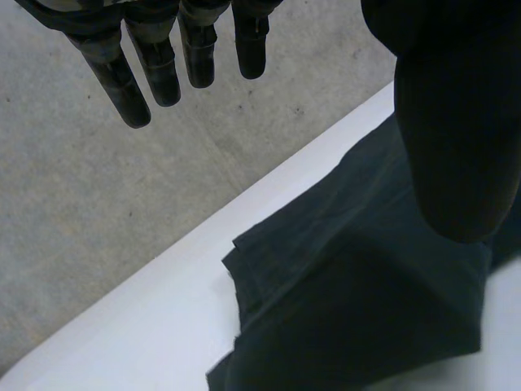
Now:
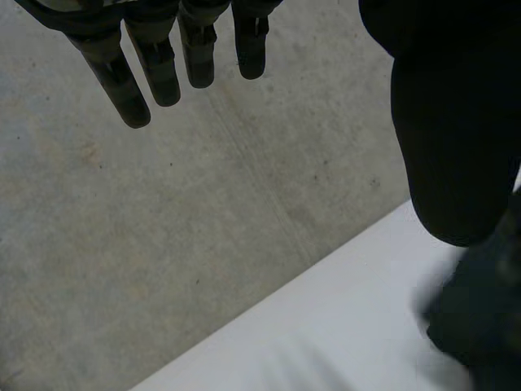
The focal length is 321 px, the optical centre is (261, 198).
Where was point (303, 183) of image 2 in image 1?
[229, 113]
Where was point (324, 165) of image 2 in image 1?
[249, 95]
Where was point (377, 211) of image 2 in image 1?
[301, 138]
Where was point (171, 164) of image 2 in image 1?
[89, 97]
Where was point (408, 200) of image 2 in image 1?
[330, 127]
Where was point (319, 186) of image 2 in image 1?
[245, 115]
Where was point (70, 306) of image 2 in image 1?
out of view
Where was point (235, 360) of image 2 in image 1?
[168, 275]
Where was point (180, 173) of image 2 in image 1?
[100, 106]
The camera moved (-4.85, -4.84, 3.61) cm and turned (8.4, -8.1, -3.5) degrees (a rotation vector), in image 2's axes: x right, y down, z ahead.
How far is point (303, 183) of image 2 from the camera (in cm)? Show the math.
Match in image 1: (229, 113)
Lens distortion: small
Without the rotation = (229, 113) rotated by (-8.4, 8.1, 3.5) degrees = (278, 162)
Shift in x = 278 − 303 = -25 px
Pixels from centre = 278 − 261 = 17 px
Depth = (focal length × move right − pixels from centre × move ahead) / shift = (321 × (-4.85) − 17 × 3.61) / (-25) = (-1556.85 − 61.37) / (-25) = -1618.22 / (-25) = 64.7 cm
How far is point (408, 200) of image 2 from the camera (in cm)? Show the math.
Match in image 1: (330, 127)
Lens distortion: small
Without the rotation = (330, 127) rotated by (-8.4, 8.1, 3.5) degrees = (380, 179)
Shift in x = 380 − 408 = -28 px
Pixels from centre = 380 − 261 = 119 px
Depth = (focal length × move right − pixels from centre × move ahead) / shift = (321 × (-4.85) − 119 × 3.61) / (-28) = (-1556.85 − 429.59) / (-28) = -1986.44 / (-28) = 70.9 cm
